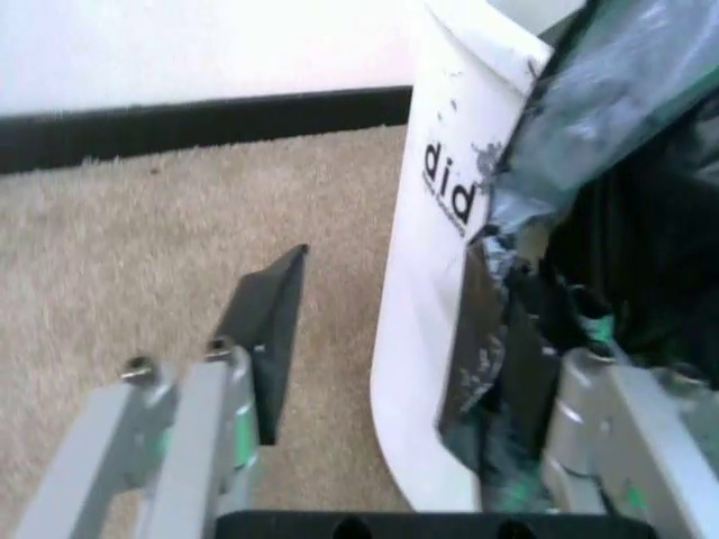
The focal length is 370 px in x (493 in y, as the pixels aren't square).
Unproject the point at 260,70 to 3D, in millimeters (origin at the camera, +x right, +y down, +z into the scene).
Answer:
(-135, -211, 499)

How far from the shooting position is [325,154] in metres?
0.560

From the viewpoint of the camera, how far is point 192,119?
0.489 metres

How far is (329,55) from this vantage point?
533mm

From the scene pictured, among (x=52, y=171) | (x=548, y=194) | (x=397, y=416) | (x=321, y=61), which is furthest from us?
(x=321, y=61)

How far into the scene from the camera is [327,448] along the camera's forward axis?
1.011 feet

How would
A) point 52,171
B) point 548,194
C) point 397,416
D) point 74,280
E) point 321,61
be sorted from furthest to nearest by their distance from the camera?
point 321,61 > point 52,171 > point 74,280 > point 397,416 > point 548,194

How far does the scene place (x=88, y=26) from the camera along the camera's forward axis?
39.0 centimetres

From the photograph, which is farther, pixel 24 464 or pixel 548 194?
pixel 24 464

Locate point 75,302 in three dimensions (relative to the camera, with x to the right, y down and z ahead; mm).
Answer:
(-276, 21, 351)

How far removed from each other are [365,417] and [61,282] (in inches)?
12.59

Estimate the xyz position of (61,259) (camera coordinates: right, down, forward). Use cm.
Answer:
(-30.9, -1.1, 37.4)

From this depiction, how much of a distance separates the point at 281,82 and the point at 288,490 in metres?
0.416

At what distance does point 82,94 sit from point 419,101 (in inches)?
17.32

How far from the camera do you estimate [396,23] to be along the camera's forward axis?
21.66 inches

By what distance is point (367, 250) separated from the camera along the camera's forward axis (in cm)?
46.4

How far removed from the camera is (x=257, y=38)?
47.6 cm

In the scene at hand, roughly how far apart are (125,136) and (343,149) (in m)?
0.299

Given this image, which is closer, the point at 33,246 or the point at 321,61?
the point at 33,246

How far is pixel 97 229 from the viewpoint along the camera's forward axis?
0.402 meters

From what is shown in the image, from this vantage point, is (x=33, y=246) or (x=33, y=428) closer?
(x=33, y=428)

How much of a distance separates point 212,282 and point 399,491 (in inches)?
9.78
